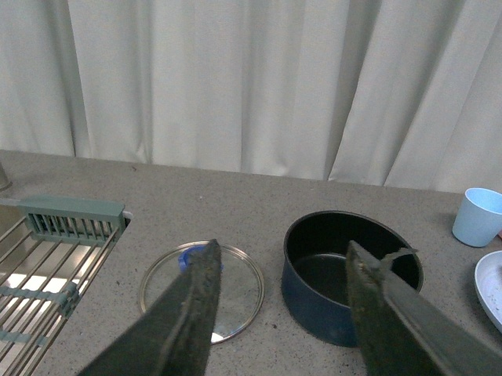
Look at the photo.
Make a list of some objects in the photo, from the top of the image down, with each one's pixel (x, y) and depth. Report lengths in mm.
- white curtain: [406, 93], 599 mm
- dark blue pot: [309, 217], 442 mm
- light blue cup: [478, 218], 515 mm
- metal dish rack: [51, 256], 563 mm
- white plate: [488, 276], 474 mm
- glass pot lid: [241, 298], 426 mm

